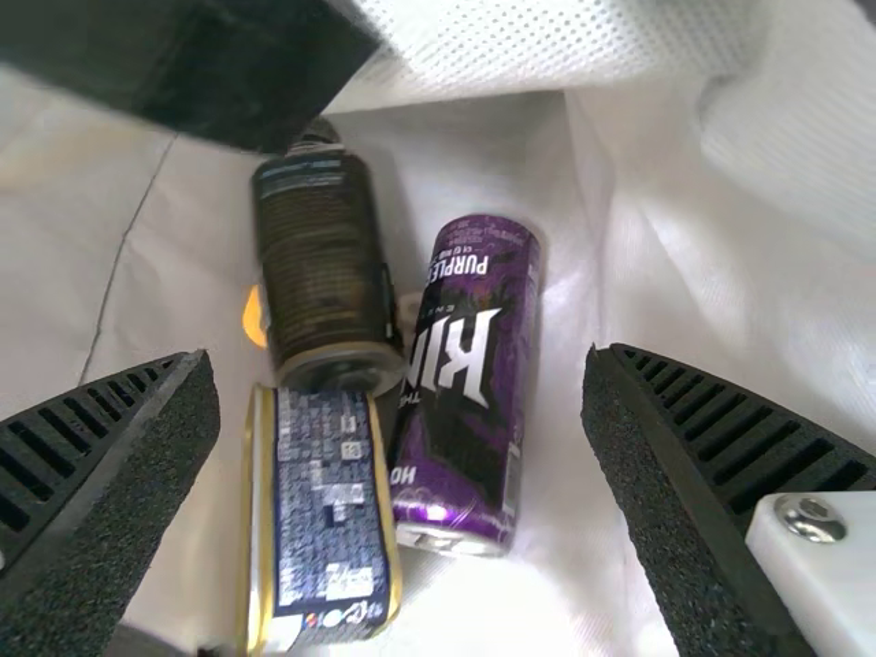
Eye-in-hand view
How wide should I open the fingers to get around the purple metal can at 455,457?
It's about 5.0 cm across.
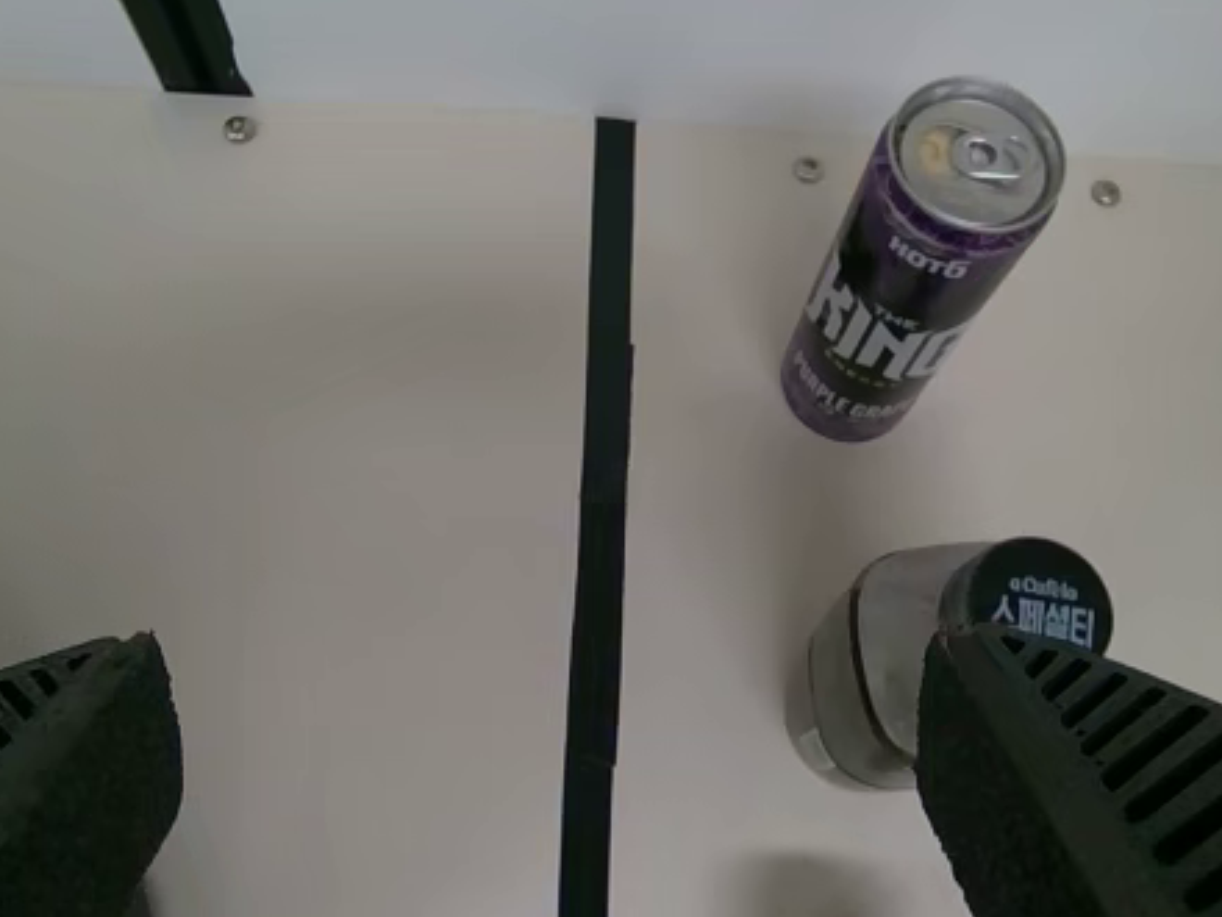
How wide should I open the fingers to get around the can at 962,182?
It's about 5.3 cm across.
